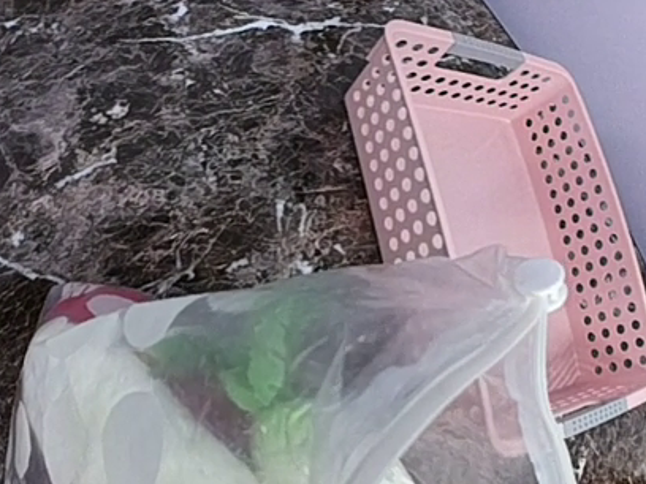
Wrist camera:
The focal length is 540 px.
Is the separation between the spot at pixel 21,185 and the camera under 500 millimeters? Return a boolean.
true

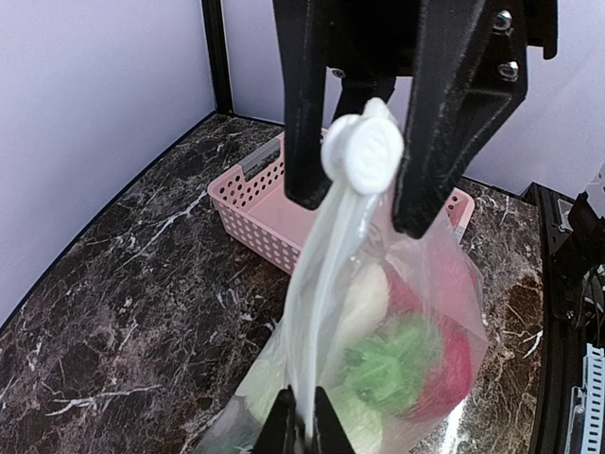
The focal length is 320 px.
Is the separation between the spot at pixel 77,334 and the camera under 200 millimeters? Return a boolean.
false

